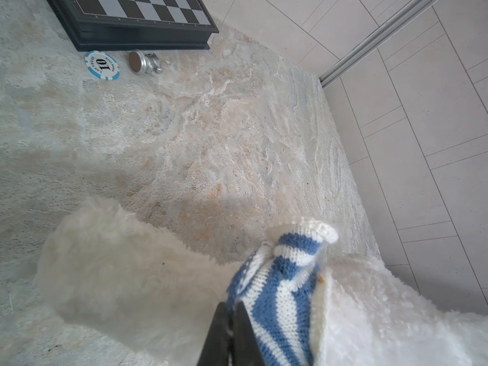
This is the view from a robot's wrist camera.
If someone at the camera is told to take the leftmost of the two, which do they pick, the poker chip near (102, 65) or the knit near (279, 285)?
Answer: the poker chip
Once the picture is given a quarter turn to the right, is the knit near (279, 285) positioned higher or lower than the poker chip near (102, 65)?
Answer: lower
